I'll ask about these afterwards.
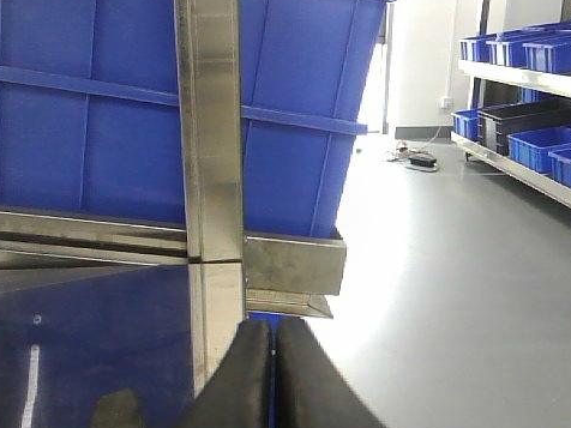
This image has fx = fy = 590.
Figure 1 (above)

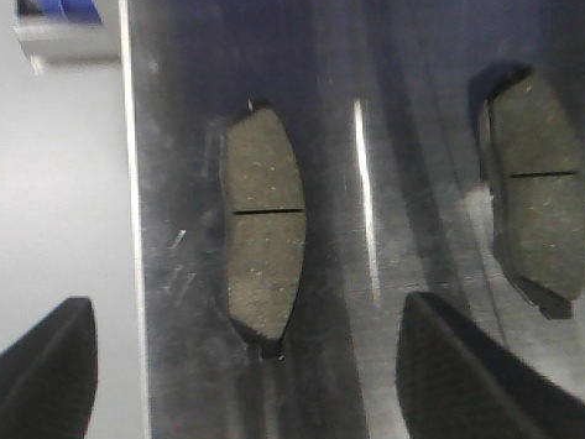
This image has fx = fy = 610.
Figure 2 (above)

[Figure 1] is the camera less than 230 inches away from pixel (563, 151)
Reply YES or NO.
YES
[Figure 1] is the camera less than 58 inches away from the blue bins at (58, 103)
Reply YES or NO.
YES
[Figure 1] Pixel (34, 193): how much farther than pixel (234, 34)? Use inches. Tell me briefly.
Compared with pixel (234, 34), pixel (34, 193) is farther from the lens by 4.9 inches.
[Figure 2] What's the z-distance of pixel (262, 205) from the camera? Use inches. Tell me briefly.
The camera sees pixel (262, 205) at a depth of 10.3 inches.
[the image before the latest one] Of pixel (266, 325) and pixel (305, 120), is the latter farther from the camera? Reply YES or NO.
YES
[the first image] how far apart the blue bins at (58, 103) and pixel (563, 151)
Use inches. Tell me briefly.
The blue bins at (58, 103) and pixel (563, 151) sit about 122.3 inches from each other.
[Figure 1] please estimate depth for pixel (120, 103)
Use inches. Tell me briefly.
The distance between the lens and pixel (120, 103) is 26.9 inches.
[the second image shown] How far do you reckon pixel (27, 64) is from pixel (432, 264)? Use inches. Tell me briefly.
Taking depth into account, pixel (27, 64) and pixel (432, 264) are 40.0 inches apart.
